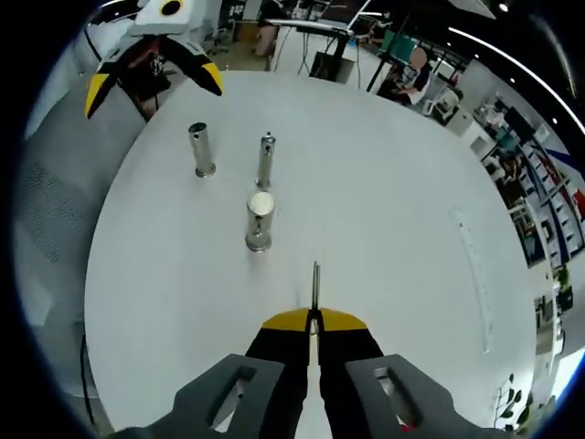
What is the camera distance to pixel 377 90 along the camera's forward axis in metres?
1.67

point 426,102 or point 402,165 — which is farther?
point 426,102

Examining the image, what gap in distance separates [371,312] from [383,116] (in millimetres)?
456

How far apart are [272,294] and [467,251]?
1.107ft

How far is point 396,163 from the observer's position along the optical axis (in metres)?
0.31

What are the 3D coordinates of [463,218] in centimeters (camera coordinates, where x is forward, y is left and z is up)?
(30.0, -33.0, 1.1)

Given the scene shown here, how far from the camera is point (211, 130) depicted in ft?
0.80

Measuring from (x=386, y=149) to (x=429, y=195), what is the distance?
11.7 centimetres

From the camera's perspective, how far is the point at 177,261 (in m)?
0.15

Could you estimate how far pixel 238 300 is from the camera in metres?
0.15

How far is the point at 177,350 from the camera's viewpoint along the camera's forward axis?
11.3 centimetres

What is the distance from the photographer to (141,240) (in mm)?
148

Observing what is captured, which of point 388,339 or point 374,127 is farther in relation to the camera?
point 374,127

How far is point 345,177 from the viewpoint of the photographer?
25.4 cm

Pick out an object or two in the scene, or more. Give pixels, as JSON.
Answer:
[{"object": "loose cotter pin", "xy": [315, 279]}]

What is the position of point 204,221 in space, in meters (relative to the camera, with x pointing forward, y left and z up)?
(0.178, 0.101, 0.002)

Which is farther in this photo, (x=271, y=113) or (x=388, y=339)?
(x=271, y=113)

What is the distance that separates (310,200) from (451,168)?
0.44 metres
